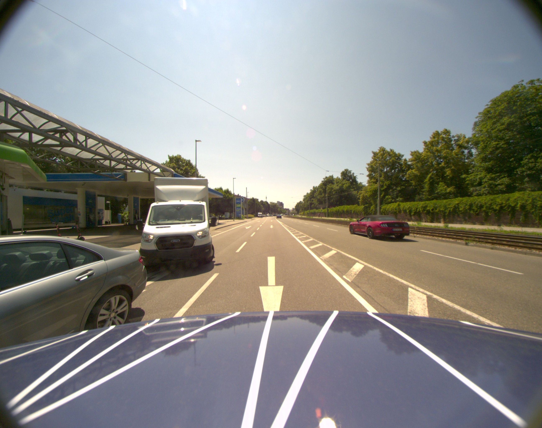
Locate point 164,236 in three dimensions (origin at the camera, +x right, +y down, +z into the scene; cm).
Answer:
(-298, 55, 529)

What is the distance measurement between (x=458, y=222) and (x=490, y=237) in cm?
1237

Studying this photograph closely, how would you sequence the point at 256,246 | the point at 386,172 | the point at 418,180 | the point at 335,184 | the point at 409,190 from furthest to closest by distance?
the point at 335,184 > the point at 386,172 > the point at 409,190 > the point at 418,180 > the point at 256,246

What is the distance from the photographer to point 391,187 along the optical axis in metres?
36.3

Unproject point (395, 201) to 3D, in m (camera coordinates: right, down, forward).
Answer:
(23.03, -2.69, 35.57)

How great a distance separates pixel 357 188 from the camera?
2721 inches

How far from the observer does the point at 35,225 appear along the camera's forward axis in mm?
21944

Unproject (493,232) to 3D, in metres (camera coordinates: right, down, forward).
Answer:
(15.94, 1.21, 13.71)

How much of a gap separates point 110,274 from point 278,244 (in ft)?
27.4

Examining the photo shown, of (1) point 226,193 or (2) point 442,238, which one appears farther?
(1) point 226,193

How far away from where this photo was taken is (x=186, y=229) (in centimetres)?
578

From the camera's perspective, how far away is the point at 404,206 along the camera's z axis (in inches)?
1164

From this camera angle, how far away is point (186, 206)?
266 inches

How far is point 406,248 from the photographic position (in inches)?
342

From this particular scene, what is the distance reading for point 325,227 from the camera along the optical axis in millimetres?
22616

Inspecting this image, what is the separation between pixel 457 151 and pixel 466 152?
4.38 metres

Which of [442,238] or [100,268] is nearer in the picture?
[100,268]

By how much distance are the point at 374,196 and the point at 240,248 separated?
119 feet

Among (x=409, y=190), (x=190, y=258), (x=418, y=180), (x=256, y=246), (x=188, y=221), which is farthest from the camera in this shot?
(x=409, y=190)

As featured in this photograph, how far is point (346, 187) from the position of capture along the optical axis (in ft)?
209

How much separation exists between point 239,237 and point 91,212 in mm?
21202

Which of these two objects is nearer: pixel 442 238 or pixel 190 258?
pixel 190 258

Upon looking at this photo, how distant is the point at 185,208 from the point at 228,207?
60.3 m
